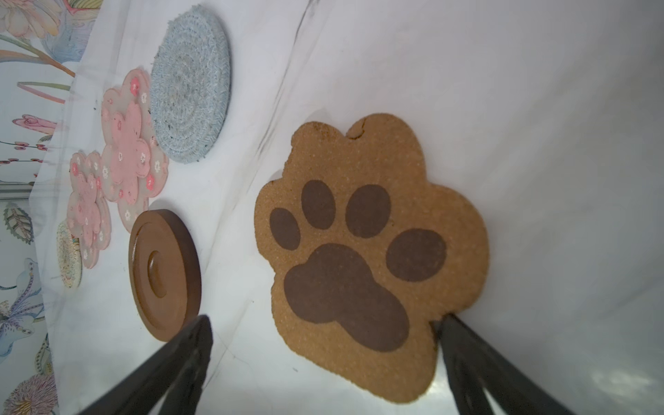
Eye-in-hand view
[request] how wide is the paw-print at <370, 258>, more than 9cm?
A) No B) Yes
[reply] B) Yes
